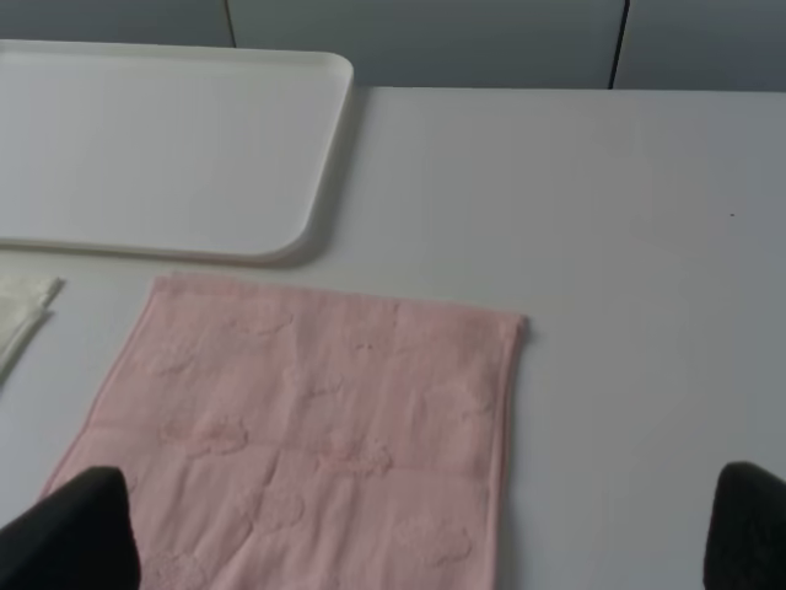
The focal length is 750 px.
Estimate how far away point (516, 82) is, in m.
0.743
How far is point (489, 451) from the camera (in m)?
0.408
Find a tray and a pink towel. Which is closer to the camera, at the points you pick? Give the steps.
Tray: pixel (161, 146), depth ≈ 59.2 cm
Pink towel: pixel (318, 430), depth ≈ 41.8 cm
Compare the depths: 41.8 < 59.2
Closer to the camera: pink towel
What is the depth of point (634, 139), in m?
0.581
